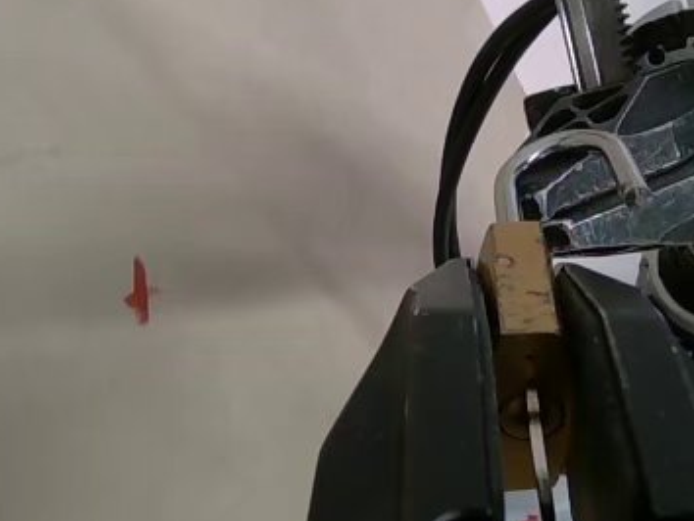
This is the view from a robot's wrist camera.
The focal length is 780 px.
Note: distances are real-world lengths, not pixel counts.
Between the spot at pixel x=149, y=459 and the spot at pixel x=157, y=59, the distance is 11.8 cm.
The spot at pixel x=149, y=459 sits 17.5 cm from the camera.
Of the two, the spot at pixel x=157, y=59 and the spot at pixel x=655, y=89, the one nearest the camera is the spot at pixel x=655, y=89.
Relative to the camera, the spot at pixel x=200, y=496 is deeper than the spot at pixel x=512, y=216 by 6.9 cm.
